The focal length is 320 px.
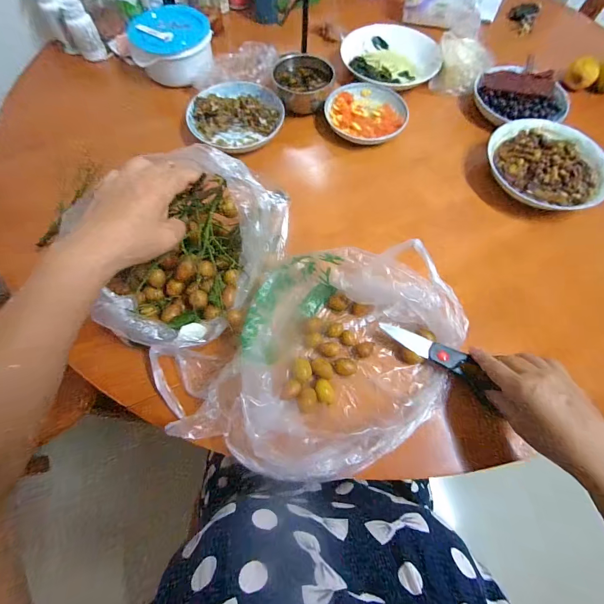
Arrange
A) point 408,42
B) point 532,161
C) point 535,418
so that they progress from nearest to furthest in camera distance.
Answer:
point 535,418, point 532,161, point 408,42

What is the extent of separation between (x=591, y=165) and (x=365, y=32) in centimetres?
53.5

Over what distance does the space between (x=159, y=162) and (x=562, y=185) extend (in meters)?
0.610

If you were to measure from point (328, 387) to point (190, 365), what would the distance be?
184 mm

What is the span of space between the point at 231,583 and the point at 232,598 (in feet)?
0.033

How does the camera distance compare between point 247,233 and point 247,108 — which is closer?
point 247,233

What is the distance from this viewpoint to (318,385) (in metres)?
0.400

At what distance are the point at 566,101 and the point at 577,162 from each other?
164mm

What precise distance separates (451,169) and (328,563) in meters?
0.596

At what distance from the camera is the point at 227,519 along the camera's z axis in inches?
11.26

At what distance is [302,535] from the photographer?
28.2 centimetres

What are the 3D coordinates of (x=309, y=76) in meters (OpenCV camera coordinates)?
(0.014, -0.430, 0.603)

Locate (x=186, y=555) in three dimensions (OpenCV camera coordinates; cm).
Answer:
(-10.0, 22.0, 27.5)

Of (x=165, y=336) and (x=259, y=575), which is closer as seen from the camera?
(x=259, y=575)

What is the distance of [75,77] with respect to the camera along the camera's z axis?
0.637 meters

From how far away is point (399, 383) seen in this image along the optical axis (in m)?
0.417

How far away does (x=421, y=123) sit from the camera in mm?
587

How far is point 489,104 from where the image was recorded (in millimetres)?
612

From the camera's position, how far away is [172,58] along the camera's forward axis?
62.8cm

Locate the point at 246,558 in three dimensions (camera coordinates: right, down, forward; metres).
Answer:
(-0.045, 0.207, 0.255)

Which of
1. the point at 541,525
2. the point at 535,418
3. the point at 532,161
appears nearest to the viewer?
the point at 535,418

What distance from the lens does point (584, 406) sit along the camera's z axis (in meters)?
0.309

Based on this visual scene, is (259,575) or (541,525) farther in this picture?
(541,525)
